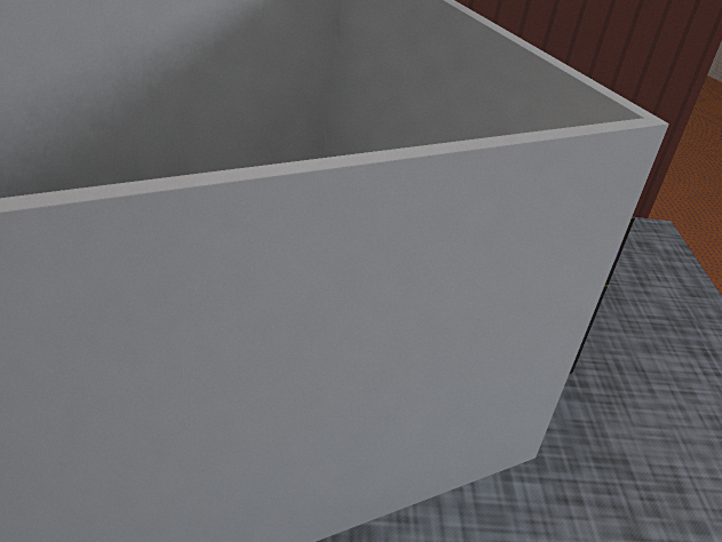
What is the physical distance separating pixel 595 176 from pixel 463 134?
0.134m

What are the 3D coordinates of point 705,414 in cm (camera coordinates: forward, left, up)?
(50.8, -23.2, -9.7)

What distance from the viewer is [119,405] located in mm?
270

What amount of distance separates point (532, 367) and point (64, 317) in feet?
0.796

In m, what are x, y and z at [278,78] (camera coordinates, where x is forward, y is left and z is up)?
(0.559, 0.061, 0.143)

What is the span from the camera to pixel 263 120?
574 millimetres

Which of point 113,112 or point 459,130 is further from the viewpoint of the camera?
point 113,112

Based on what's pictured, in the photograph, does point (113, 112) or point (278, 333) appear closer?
point (278, 333)

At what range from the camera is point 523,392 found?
1.324ft

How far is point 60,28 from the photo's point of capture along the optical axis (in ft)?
1.531

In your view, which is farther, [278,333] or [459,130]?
[459,130]

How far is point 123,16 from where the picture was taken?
0.481 m

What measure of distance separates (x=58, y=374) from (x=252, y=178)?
91 millimetres

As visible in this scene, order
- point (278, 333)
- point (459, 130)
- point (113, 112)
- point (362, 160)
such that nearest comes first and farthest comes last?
point (362, 160)
point (278, 333)
point (459, 130)
point (113, 112)

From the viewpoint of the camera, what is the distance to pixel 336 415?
1.101 ft

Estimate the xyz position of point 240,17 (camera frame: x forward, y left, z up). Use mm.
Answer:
(518, 83, 174)

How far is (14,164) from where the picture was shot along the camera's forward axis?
1.646 ft

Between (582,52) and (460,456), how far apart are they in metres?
0.440

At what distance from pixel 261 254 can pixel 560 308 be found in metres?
0.175

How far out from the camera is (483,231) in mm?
311

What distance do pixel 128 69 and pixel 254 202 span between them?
11.92 inches

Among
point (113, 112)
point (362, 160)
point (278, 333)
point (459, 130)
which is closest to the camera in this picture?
point (362, 160)

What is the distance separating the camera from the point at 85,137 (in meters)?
0.515
